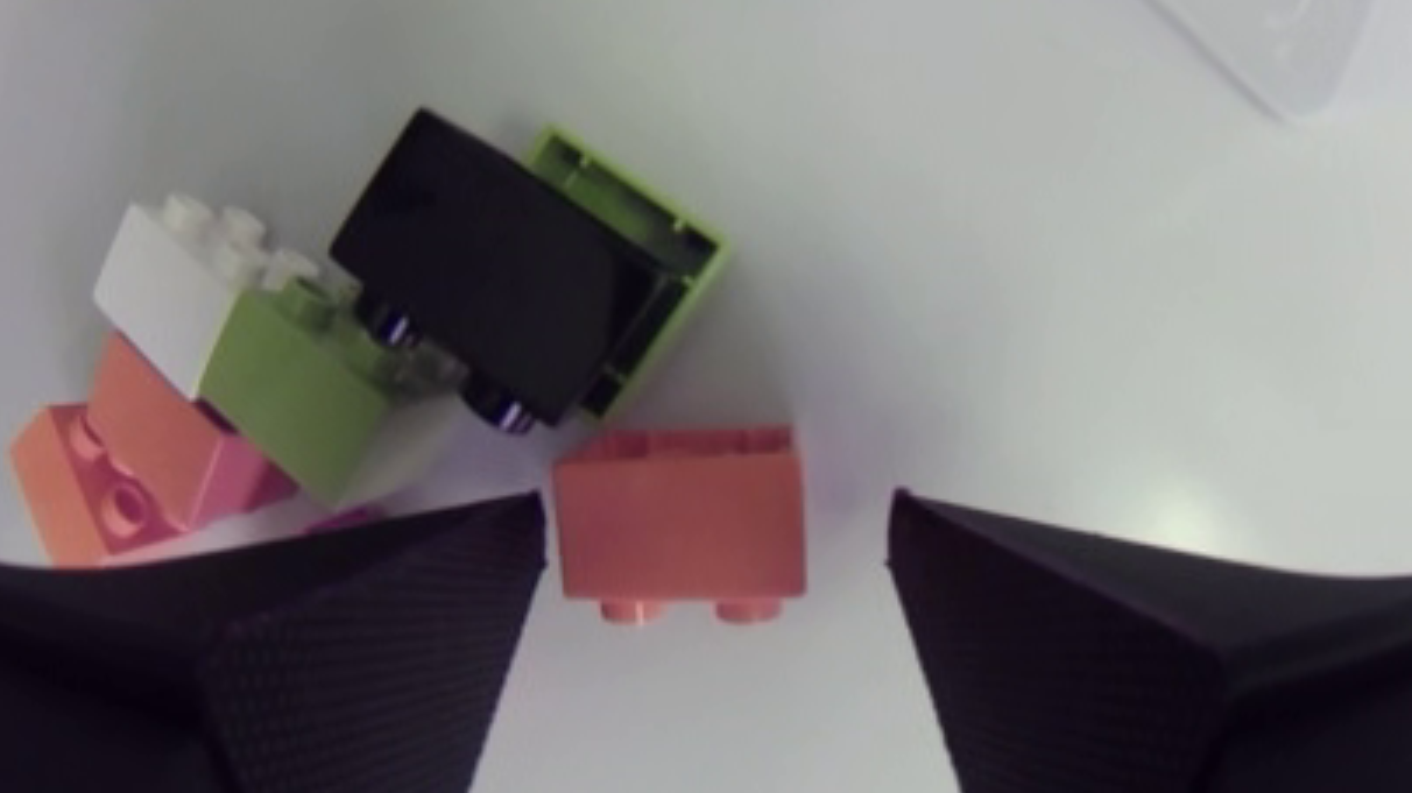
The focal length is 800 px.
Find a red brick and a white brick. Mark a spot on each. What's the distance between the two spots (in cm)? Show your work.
Red brick: at (679, 522), depth ≈ 10.7 cm
White brick: at (193, 267), depth ≈ 10.4 cm
Gap in the image plane ≈ 8.4 cm
Depth gap = 10.7 - 10.4 = 0.3 cm
Total distance = √(gap in the image plane² + depth gap²) = √(8.4² + 0.3²) = 8.4 cm
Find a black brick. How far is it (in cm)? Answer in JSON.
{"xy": [487, 270], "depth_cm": 7.6}
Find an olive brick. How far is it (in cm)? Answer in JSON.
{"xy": [309, 382], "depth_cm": 10.1}
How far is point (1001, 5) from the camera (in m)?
0.127
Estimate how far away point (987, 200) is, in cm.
12.6
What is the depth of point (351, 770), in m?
0.061
